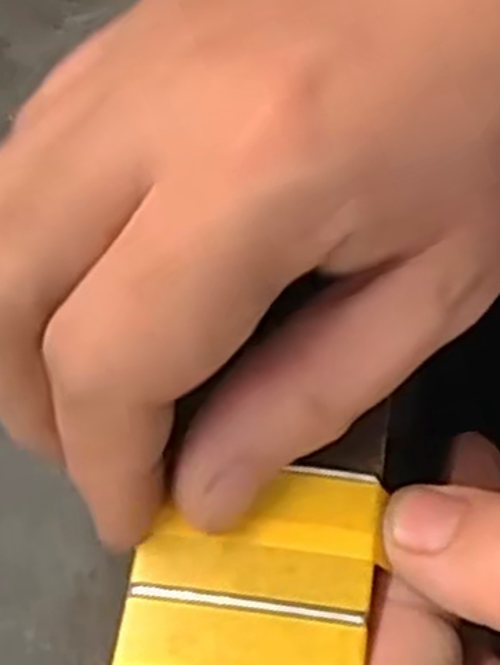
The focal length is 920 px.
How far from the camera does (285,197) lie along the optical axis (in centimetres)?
14.4

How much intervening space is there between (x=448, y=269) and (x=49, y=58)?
177mm

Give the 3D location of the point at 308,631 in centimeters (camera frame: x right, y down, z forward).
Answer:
(1.1, 5.5, 17.9)

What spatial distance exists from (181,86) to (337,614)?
10.2 centimetres

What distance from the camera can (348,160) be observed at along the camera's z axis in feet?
0.472

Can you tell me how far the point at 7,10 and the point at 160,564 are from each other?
20.0 cm

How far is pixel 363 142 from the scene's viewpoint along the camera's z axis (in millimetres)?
144

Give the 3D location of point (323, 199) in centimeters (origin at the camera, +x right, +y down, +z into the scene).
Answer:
(1.2, -2.1, 14.5)

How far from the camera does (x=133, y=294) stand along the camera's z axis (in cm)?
14.8

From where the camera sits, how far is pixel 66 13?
0.298 metres

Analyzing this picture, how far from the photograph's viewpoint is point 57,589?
0.213 meters

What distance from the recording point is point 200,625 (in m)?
0.180

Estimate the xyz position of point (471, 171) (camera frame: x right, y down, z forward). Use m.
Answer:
(0.038, -0.028, 0.156)

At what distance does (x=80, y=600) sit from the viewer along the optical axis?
21.2 centimetres

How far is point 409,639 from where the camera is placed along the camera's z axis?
0.596 ft
